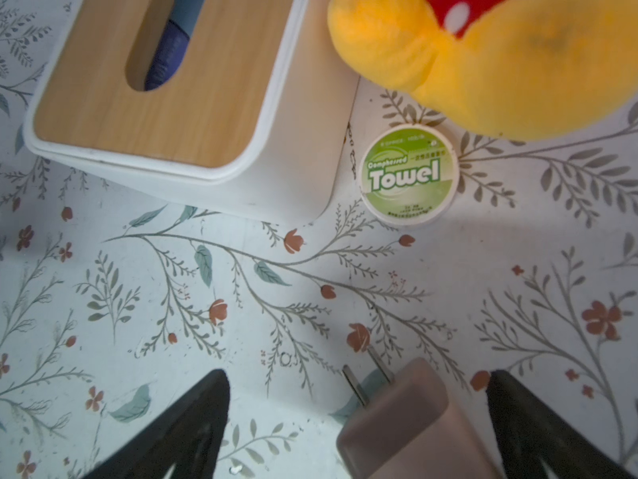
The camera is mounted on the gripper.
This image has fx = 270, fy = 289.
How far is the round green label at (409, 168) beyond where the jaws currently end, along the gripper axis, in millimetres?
60 millimetres
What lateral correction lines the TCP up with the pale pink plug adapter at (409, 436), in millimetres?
16 millimetres right
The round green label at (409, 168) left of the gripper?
No
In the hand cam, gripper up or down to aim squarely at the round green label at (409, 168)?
Up
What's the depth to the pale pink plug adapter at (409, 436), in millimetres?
87 millimetres
